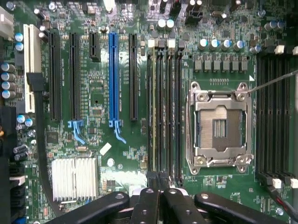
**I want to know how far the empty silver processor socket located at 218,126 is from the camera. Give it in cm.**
20.4 centimeters

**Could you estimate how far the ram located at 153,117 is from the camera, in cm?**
20.0 centimeters

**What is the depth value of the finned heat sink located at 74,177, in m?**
0.189 meters

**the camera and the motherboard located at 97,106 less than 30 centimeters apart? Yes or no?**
yes

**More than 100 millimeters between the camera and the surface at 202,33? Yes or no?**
yes

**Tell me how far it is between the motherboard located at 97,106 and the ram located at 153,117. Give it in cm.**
6.2 centimeters

